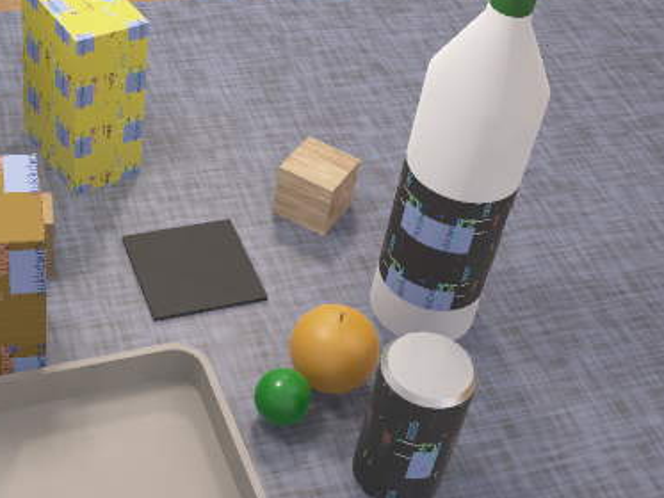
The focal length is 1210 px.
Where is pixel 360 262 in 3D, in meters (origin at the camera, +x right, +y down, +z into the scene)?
(0.024, 0.011, 1.040)

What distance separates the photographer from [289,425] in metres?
0.901

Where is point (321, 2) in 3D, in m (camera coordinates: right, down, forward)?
(-0.012, -0.272, 1.329)

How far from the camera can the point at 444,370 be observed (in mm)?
800

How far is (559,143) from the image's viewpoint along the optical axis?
120.8cm

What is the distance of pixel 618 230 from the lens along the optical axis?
1125 millimetres

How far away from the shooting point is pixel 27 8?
99.2 centimetres

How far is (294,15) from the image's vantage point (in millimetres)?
1303

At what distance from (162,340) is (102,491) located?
0.149 meters

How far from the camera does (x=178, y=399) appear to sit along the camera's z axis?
89.9 cm

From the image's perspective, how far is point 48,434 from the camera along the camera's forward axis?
0.858 metres

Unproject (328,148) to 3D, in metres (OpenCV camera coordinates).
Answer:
(-0.003, -0.089, 1.062)

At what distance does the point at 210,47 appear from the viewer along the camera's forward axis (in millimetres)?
1236
